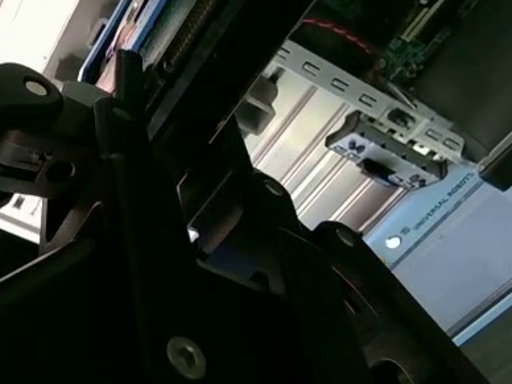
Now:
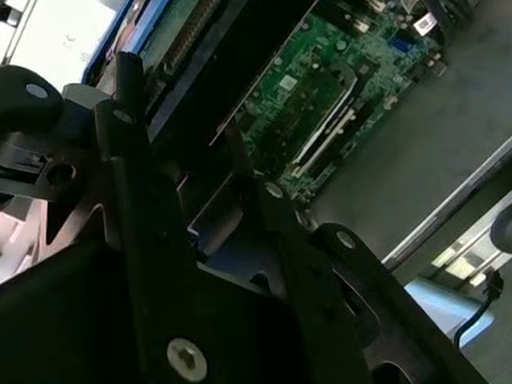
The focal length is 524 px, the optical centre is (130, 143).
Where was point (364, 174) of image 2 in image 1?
[493, 29]
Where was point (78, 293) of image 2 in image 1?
on the gripper
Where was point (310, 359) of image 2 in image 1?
on the gripper
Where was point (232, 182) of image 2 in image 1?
on the gripper
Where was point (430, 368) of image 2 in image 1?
on the gripper
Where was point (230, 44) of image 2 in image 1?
moved
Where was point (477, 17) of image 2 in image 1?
out of view
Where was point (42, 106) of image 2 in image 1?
on the gripper
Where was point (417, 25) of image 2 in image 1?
out of view
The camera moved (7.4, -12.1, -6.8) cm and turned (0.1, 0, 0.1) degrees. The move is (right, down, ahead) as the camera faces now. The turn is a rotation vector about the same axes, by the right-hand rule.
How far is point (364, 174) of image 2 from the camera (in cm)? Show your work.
Same point in image 1: (493, 29)
Lens distortion: small
Corrected for the turn = (493, 29) rotated by (-0.1, 0, -0.1) degrees = (493, 29)
Shift in y = 29 - 174 = -145 px
Pixels from centre = 29 - 143 = -114 px
Depth = (focal length * move down - pixels from centre * move ahead) / shift = (524 * (-12.1) - (-114) * (-6.8)) / (-145) = (-6340.4 - 775.2) / (-145) = -7115.6 / (-145) = 49.1 cm
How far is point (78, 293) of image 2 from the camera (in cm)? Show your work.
Same point in image 1: it moves with the camera, so can't triangulate
Depth by eye ≈ 7.6 cm
